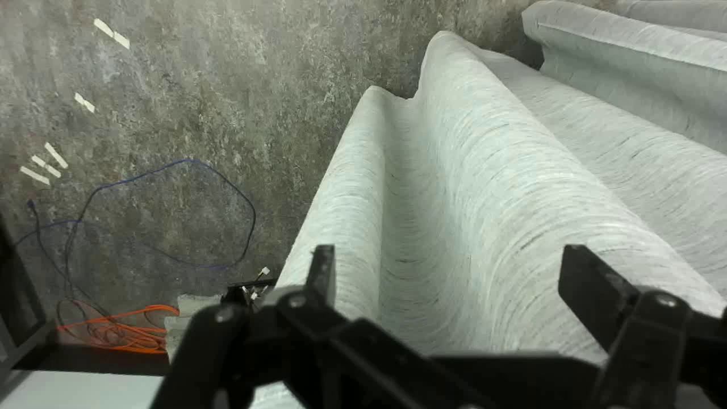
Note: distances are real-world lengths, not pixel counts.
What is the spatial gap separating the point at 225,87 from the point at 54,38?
563mm

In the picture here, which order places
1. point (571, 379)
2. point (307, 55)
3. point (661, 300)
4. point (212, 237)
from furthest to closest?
point (212, 237) → point (307, 55) → point (661, 300) → point (571, 379)

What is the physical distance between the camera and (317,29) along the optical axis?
4.017 feet

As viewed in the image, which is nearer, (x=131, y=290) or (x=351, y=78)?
(x=351, y=78)

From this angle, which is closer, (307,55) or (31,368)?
(307,55)

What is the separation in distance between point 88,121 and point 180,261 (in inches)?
23.26

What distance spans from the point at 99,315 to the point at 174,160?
857mm

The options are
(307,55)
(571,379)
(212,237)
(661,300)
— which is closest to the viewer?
(571,379)

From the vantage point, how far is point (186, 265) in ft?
5.352

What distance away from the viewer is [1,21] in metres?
1.324

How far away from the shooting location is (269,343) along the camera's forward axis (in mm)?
112

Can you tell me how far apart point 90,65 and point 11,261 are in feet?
3.232

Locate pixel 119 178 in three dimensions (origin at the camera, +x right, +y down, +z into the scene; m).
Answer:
(-0.898, -0.102, 1.520)

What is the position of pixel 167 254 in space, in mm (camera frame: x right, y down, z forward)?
(-772, 187, 1621)

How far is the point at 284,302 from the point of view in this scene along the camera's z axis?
0.376 feet

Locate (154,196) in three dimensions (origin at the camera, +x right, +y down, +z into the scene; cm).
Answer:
(-77.7, -3.4, 153.3)

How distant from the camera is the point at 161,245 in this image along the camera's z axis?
160.8 cm

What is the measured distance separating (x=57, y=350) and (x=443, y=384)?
2.312 metres

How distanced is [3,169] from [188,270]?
0.777m

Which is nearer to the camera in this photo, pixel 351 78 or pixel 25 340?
pixel 351 78

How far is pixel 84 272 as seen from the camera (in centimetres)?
171.0

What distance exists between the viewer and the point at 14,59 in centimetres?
137.7

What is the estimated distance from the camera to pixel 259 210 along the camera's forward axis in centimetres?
151.2
